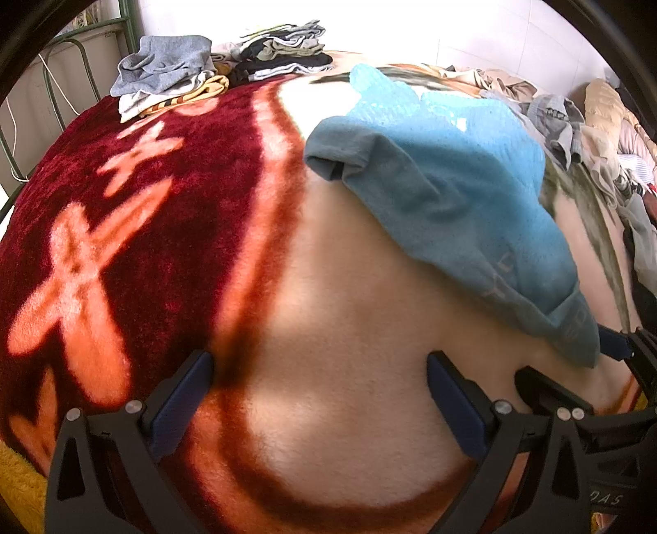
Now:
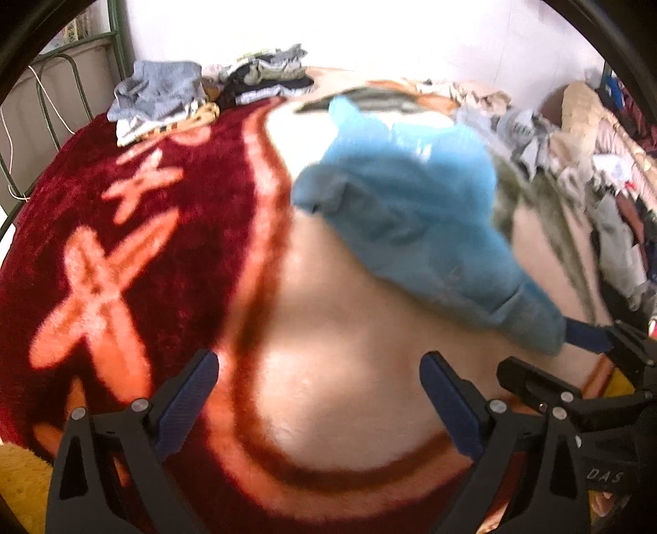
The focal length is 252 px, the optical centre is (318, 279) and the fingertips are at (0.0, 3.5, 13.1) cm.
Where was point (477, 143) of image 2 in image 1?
[514, 120]
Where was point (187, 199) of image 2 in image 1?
[183, 167]
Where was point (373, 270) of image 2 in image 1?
[409, 250]
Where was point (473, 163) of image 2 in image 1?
[516, 137]
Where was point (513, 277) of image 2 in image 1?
[571, 270]
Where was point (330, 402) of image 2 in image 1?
[340, 419]
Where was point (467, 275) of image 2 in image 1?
[520, 265]
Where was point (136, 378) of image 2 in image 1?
[112, 376]
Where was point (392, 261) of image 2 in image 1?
[432, 240]
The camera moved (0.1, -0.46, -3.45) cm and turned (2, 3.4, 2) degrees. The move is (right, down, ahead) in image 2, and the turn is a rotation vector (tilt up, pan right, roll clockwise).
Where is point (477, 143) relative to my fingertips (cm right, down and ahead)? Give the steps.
In image 1: (514, 120)
Lens distortion: too large to triangulate
Estimated depth: about 17.9 cm
Right of the camera: about 15.2 cm
Down from the camera: about -12.9 cm
Offset = (right, down, depth) - fingertips = (15.2, -12.9, 17.9) - (0.0, 3.5, 13.1) = (15.2, -16.4, 4.8) cm
Between the fingers? no
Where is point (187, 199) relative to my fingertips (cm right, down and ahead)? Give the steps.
In image 1: (183, 167)
Lens distortion: too large to triangulate
Estimated depth: about 17.7 cm
Right of the camera: about -10.7 cm
Down from the camera: about -6.5 cm
Offset = (right, down, depth) - fingertips = (-10.7, -6.5, 17.7) - (0.0, 3.5, 13.1) = (-10.7, -10.0, 4.6) cm
Between the fingers? no
